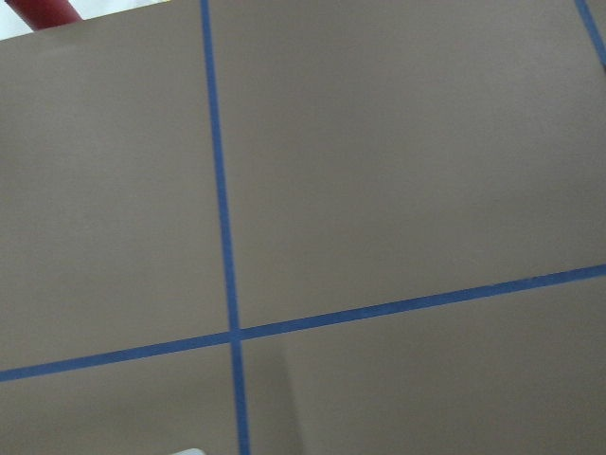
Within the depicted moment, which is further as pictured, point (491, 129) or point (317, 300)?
point (491, 129)

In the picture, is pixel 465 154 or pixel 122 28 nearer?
pixel 465 154

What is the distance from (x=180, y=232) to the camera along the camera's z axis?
43.8cm

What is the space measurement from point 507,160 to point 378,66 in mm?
164

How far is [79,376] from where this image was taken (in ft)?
1.341

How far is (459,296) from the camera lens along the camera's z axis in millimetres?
394

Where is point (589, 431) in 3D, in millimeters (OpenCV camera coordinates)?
(231, 163, 354)

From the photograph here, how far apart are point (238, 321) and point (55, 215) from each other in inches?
8.94

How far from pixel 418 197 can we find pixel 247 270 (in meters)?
0.178

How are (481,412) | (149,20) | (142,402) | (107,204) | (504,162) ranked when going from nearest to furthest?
(481,412) < (142,402) < (504,162) < (107,204) < (149,20)

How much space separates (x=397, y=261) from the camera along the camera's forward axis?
1.339 ft

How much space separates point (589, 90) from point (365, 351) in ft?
1.112

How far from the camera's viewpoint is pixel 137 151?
1.538 feet

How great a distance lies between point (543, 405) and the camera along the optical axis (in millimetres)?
363

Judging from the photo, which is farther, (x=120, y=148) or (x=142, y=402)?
(x=120, y=148)

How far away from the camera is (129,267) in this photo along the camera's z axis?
434 millimetres

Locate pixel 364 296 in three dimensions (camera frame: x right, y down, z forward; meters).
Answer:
(0.055, 0.060, 0.402)

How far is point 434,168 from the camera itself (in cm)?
42.9

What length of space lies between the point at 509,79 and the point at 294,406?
15.03 inches

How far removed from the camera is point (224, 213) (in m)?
0.439

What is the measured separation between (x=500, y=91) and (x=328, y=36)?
0.191m

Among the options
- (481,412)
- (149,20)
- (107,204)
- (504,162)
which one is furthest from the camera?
(149,20)

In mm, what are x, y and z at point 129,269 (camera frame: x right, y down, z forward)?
(-171, 39, 433)
